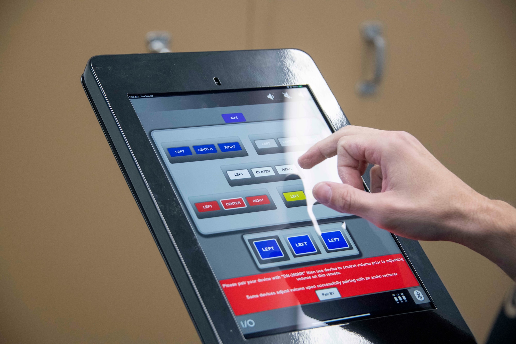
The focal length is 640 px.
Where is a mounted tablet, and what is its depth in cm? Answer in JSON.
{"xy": [259, 201], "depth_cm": 53.2}
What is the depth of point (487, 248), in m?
0.54
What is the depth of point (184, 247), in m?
0.48
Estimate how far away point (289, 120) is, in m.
0.59
